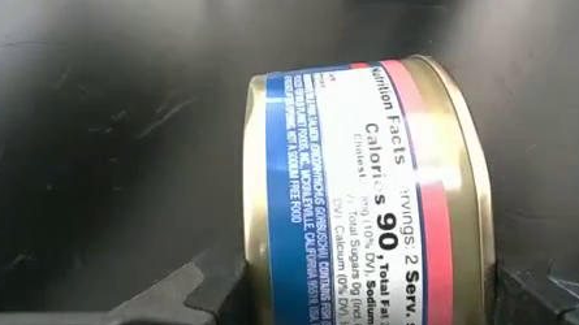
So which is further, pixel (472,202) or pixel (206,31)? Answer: In terms of distance to the camera, between pixel (472,202) and pixel (206,31) the larger belongs to pixel (206,31).
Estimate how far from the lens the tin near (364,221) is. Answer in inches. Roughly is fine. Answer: The tin near (364,221) is at a depth of 3 inches.
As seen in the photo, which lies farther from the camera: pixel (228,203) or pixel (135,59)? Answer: Of the pair pixel (228,203) and pixel (135,59), the one farther out is pixel (135,59).
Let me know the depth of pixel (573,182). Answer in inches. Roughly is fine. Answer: The range from the camera to pixel (573,182) is 7 inches.
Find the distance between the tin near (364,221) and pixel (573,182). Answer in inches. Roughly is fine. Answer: distance from the tin near (364,221) to pixel (573,182) is roughly 6 inches
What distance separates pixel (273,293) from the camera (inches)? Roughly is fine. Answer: From where the picture was taken, pixel (273,293) is about 3 inches away.
